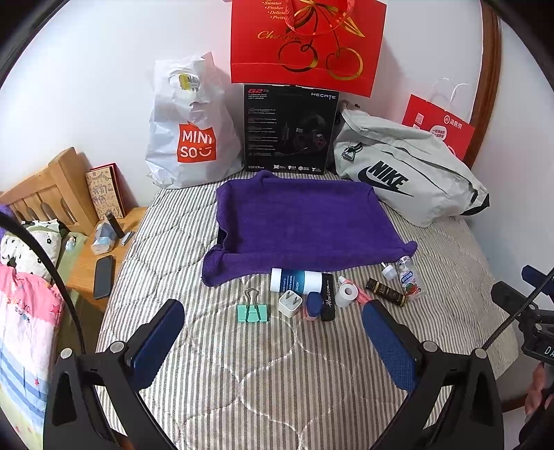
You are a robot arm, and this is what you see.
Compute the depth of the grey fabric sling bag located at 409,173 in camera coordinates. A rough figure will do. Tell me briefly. It's 39 centimetres away.
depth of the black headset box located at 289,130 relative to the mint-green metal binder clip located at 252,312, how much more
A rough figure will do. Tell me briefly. I'd say 16 centimetres.
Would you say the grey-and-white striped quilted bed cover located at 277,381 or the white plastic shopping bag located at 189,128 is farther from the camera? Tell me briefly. The more distant is the white plastic shopping bag.
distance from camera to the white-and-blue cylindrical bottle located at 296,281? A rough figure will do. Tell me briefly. Looks like 30 centimetres.
